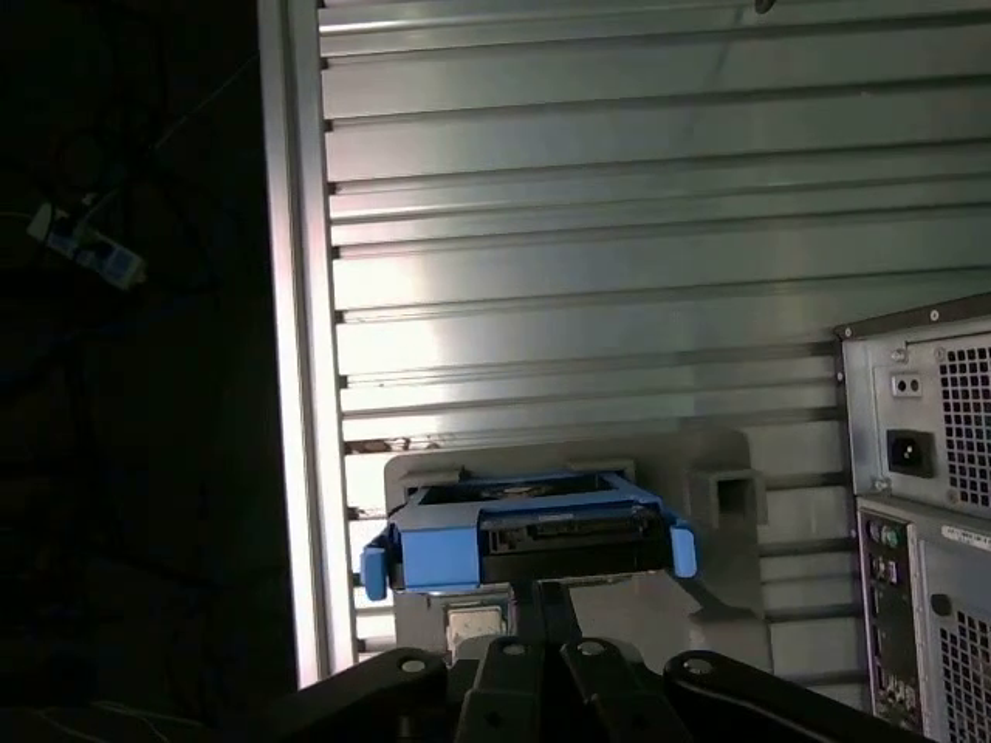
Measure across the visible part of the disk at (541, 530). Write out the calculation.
Real span ≈ 11.1 cm
Opposite edges: (369, 544), (683, 520)
Apparent span = √((683 − 369)² + (544 − 520)²) = 315 px
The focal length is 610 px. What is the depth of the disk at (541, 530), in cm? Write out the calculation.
Distance = focal length × real span ÷ apparent span = 610 × 11.1 ÷ 315 = 21.5 cm
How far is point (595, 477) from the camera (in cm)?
32.3
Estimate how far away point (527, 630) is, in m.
0.13
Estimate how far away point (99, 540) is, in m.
1.19
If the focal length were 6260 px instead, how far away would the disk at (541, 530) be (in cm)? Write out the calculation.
Distance = focal length × real span ÷ apparent span = 6260 × 11.1 ÷ 315 = 220.6 cm
